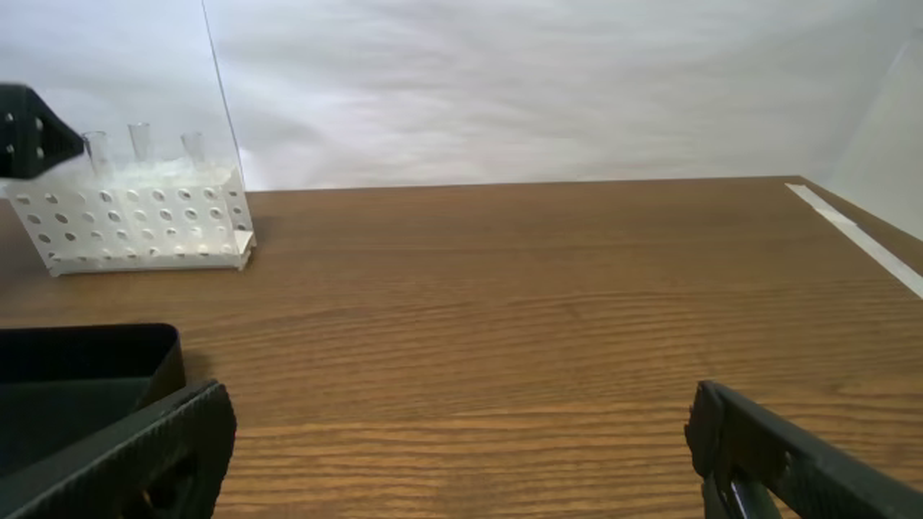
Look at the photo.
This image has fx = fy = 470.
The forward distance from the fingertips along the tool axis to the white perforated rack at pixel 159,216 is 11 in.
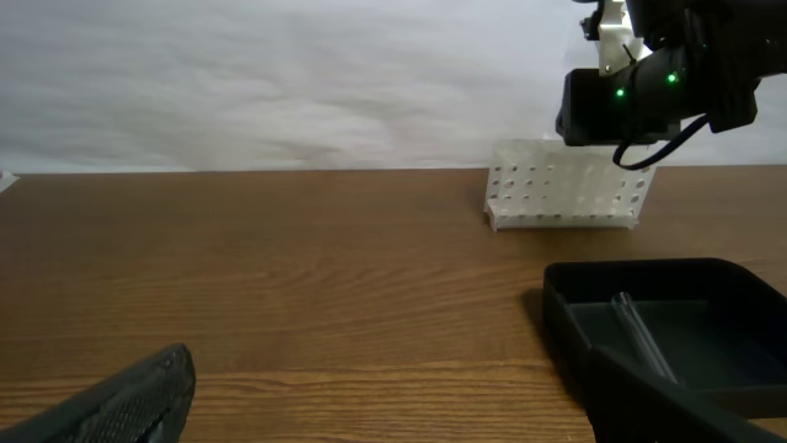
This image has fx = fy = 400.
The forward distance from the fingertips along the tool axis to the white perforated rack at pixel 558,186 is 14 in.
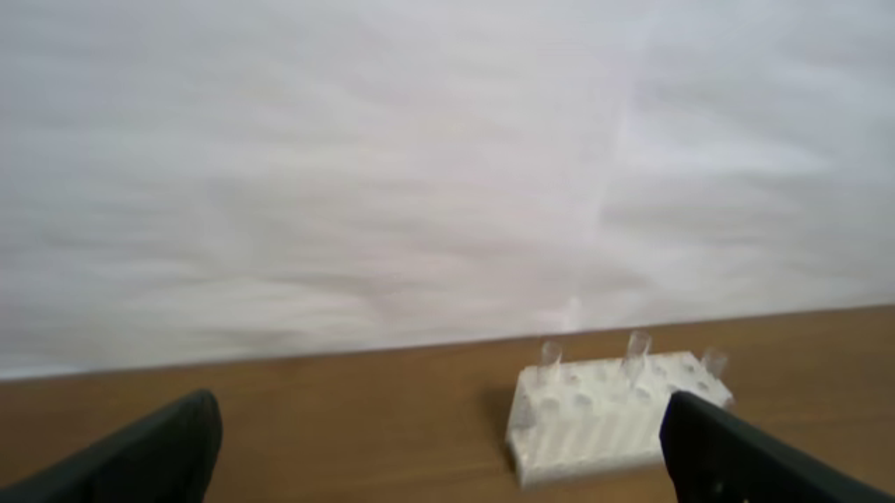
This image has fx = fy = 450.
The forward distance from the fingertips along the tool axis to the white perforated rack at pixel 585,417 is 8 in.
